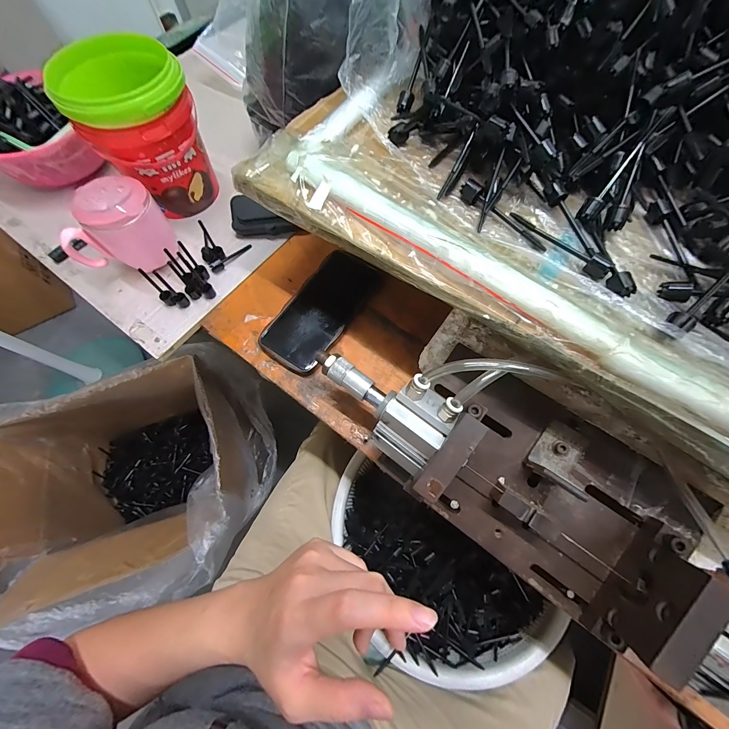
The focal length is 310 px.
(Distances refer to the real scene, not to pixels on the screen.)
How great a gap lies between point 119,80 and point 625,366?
0.617 m

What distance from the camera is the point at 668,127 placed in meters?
0.242

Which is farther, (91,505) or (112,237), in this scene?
(91,505)

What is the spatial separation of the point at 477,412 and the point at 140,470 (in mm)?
996

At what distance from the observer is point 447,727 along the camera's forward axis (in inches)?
14.52

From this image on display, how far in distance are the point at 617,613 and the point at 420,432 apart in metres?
0.199

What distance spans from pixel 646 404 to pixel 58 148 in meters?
0.710

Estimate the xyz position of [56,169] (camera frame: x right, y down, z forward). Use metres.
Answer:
(-0.422, -0.267, 0.428)

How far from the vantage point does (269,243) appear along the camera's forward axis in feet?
1.444

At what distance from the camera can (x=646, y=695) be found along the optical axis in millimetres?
647

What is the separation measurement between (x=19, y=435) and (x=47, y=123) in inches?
24.86

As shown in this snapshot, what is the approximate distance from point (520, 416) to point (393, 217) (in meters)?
0.213

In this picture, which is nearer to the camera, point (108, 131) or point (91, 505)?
point (108, 131)

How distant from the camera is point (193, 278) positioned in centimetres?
39.6

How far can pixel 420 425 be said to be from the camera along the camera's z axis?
249 millimetres

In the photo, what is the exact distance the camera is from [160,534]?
0.639m

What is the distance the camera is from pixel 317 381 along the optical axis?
0.362 m

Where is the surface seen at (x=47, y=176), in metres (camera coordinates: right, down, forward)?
(-0.438, -0.260, 0.431)

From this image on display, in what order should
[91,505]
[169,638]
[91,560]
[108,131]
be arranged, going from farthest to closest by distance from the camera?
[91,505] > [91,560] > [108,131] > [169,638]

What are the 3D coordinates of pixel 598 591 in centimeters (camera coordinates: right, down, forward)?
(19.5, 19.0, 26.1)

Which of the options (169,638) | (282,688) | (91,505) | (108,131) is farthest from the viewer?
(91,505)

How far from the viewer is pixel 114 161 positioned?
15.08 inches
